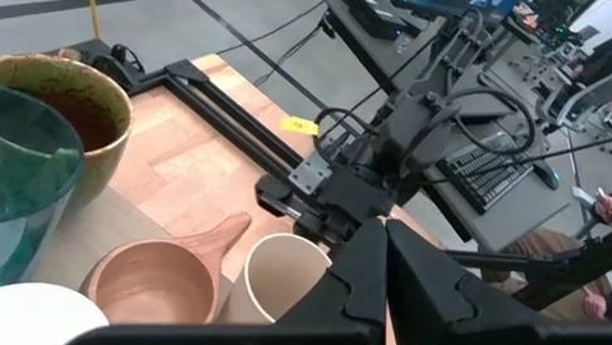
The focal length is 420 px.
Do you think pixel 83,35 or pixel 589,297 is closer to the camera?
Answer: pixel 589,297
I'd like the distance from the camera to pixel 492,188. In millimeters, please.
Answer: 1005 millimetres
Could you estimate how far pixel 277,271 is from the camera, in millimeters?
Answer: 361 millimetres
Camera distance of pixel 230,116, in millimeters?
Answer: 812 millimetres
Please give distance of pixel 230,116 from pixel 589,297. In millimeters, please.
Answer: 1557 millimetres
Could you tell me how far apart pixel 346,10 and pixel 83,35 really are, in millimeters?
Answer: 1575 millimetres
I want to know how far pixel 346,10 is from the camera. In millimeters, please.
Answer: 1141 millimetres
